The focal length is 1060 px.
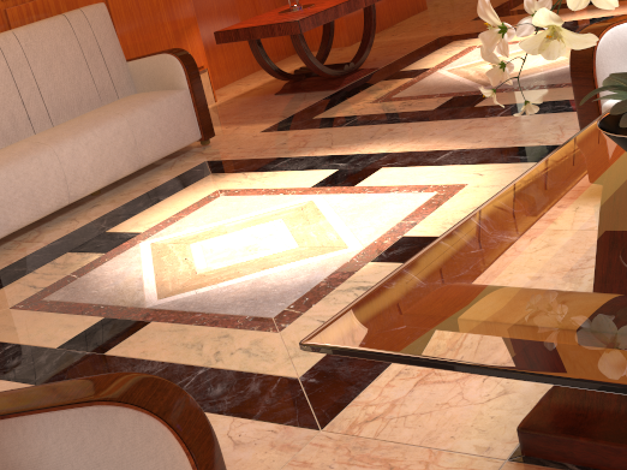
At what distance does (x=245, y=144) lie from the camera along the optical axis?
5.95m

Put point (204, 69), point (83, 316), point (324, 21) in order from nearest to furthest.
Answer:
point (83, 316) < point (324, 21) < point (204, 69)

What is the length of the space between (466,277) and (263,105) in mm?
4899

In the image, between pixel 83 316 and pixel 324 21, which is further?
pixel 324 21

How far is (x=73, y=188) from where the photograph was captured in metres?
5.30

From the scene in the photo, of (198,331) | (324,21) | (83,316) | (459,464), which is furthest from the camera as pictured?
(324,21)

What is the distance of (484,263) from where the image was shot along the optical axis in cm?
221

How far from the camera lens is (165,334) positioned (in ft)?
11.7

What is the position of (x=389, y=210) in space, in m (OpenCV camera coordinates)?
(0.30, -0.10, 4.27)

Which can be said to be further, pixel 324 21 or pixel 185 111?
pixel 324 21

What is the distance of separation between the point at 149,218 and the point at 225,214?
434 mm

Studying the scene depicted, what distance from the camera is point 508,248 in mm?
2261

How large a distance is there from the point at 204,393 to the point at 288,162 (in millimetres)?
2424

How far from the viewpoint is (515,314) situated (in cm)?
195

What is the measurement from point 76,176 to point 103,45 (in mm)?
1080

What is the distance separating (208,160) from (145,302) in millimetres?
2018

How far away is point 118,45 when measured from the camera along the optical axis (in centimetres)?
614

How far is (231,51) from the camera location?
8057 mm

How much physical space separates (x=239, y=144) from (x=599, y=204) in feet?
12.4

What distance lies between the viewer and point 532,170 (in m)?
2.72

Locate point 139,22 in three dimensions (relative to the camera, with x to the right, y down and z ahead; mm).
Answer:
(-1121, -1373, 6744)

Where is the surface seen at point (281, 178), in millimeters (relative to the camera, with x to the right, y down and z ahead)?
(-153, -270, 5096)
